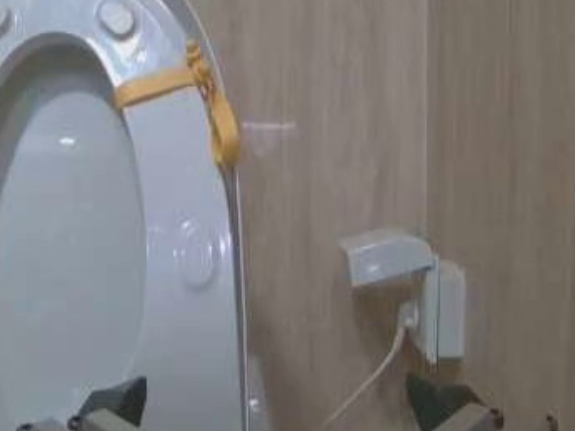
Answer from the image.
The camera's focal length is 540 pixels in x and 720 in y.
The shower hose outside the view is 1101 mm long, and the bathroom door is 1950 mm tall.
Question: Depth to the spot at pixel column 267, row 20, please. Give it in centimeters. A rough figure will do.
Answer: The depth is 82 centimeters.

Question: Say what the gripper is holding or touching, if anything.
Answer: The gripper's jaws are open and don't appear to be holding anything.

Question: distance between the lid near column 54, row 235 and the spot at pixel column 289, row 285 (centimeters)? A rough figure will do.
Answer: ~38 centimeters

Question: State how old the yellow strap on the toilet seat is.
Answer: Can't tell its age from the photo.

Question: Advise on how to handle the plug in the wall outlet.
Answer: Grip the plug's body with dry fingers and pull it straight out, without tugging on the cord.

Question: From this vantage point, how far off is the lid near column 54, row 235 (centimeters)? A rough figure will do.
Answer: That's 54 centimeters.

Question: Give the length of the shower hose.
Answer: 1101 mm

